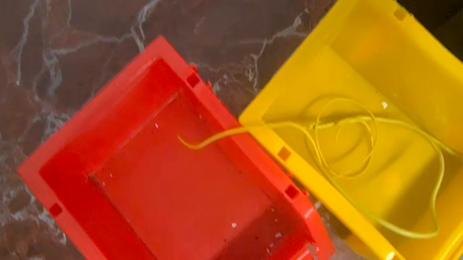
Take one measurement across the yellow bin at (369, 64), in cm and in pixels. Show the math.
Physical span ~ 12.2 cm
Edge pixels: (332, 211), (460, 61)
Span in the image = sqrt((460 - 332)**2 + (211 - 61)**2) = 197 px
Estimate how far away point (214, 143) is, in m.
0.284
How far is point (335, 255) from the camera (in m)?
0.278
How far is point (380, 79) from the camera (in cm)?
27.7
